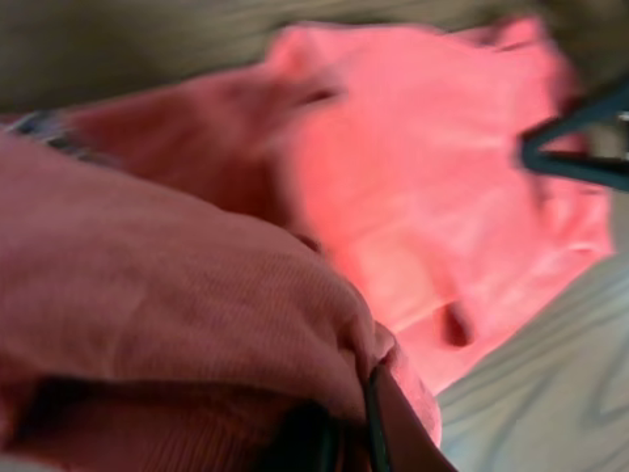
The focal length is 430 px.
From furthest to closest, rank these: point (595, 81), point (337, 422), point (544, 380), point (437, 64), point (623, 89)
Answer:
point (595, 81) → point (544, 380) → point (437, 64) → point (623, 89) → point (337, 422)

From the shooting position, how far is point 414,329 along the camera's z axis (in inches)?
8.49

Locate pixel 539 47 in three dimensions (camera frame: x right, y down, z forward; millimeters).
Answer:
(141, -118, 254)

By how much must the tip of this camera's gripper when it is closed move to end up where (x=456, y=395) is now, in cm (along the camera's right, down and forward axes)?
(7.8, 6.2, 15.5)

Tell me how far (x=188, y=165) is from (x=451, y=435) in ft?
0.696

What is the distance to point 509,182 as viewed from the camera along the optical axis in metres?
0.241

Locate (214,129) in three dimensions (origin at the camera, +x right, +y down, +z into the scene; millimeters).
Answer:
(-48, -52, 211)

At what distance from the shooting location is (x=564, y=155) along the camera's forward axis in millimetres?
236

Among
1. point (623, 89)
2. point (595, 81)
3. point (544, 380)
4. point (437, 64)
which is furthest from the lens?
point (595, 81)

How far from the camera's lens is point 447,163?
0.231 metres

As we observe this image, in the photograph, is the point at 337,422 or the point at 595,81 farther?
the point at 595,81

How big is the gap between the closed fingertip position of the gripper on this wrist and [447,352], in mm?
146

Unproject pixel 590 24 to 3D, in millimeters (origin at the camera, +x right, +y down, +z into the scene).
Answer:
(200, -154, 289)

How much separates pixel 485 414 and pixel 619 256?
152 millimetres

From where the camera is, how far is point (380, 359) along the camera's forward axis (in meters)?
0.092

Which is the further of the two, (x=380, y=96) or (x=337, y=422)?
(x=380, y=96)

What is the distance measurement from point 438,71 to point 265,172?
0.113 meters

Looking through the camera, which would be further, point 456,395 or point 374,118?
point 456,395

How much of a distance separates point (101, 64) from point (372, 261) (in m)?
0.161

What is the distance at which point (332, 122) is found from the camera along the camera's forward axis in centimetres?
21.1

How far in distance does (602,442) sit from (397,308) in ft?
0.656

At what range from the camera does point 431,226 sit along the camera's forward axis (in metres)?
0.222

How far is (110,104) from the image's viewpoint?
0.206 metres

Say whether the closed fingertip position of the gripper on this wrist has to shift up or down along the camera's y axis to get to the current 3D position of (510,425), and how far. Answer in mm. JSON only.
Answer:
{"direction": "down", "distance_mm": 86}

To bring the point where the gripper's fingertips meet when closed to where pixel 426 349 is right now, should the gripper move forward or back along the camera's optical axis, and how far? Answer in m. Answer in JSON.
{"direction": "forward", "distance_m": 0.123}

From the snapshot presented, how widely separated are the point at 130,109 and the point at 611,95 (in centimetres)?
23.4

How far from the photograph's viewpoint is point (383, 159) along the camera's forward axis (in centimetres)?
21.8
